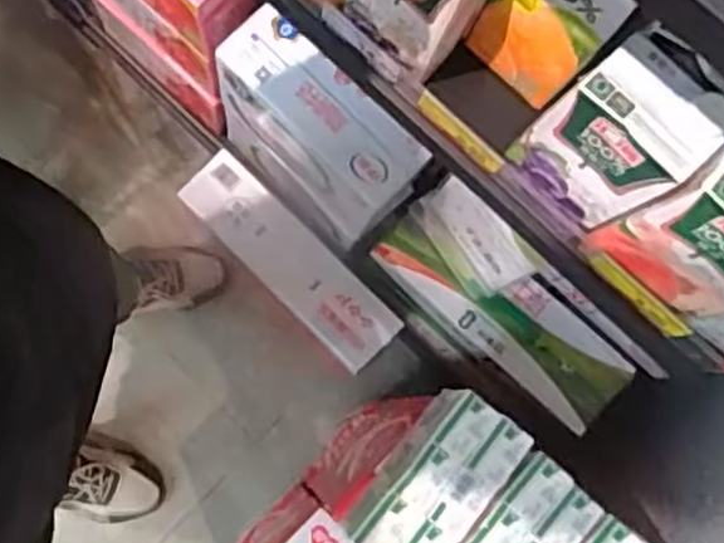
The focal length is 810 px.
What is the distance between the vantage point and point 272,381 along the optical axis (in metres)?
1.315

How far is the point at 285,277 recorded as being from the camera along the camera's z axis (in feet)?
3.692

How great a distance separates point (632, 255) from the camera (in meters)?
0.671

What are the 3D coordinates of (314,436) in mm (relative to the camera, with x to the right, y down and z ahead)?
(-76, 260, 1295)

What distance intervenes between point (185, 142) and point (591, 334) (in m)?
0.712

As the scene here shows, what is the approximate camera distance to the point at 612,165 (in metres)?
0.593

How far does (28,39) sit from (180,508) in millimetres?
848

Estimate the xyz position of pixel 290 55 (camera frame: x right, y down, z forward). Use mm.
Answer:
(-82, -248, 922)

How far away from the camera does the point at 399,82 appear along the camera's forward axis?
71.4 centimetres

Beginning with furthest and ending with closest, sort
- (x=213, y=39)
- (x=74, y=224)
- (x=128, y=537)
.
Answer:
(x=128, y=537) → (x=213, y=39) → (x=74, y=224)

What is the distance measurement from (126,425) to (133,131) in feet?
1.634

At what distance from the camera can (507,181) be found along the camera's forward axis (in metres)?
0.711

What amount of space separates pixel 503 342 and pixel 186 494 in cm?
58.1

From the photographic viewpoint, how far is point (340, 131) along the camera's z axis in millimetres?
922

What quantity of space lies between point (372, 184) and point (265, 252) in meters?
0.272

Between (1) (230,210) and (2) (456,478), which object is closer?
(2) (456,478)

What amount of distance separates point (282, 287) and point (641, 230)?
594 mm

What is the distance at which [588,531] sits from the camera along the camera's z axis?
831 millimetres

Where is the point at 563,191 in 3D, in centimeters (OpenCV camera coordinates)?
(15.7, -6.4, 66.6)

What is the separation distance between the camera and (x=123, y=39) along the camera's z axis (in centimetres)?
119.4

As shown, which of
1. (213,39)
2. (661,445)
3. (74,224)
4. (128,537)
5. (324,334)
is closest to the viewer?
(74,224)

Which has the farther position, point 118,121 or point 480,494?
point 118,121

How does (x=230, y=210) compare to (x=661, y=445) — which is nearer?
(x=661, y=445)
